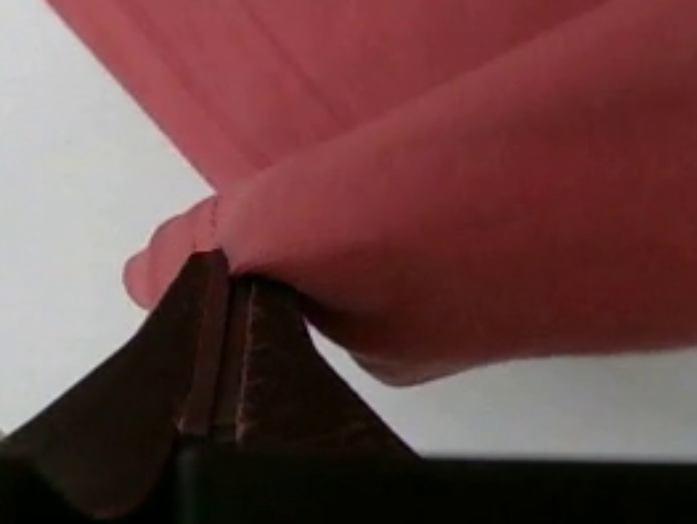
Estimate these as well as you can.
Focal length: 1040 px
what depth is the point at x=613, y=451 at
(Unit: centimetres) about 24.7 cm
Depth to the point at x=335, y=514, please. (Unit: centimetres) about 3.4 cm
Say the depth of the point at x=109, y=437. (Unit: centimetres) about 8.4 cm
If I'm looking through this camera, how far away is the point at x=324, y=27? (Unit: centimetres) about 20.1 cm
